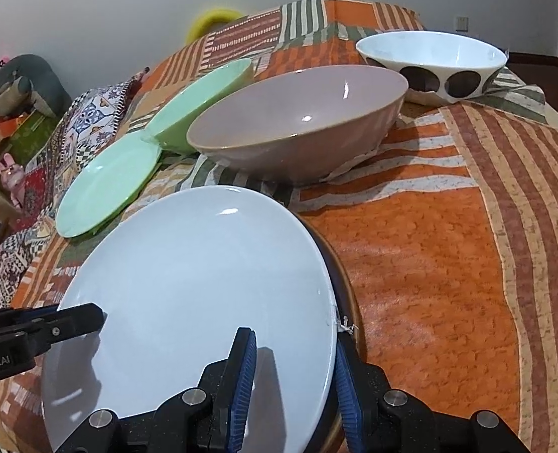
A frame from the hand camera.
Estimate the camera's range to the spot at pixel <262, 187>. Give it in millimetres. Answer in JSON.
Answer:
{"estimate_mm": 219}
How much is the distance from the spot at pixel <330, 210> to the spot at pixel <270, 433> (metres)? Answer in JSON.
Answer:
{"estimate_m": 0.129}
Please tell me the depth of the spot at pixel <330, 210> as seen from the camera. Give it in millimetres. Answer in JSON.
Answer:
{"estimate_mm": 186}
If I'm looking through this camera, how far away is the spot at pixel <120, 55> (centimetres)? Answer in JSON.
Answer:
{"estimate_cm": 128.5}
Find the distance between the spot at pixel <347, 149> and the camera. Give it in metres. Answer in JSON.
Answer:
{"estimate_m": 0.169}
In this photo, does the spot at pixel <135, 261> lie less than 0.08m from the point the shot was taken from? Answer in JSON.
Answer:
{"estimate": false}
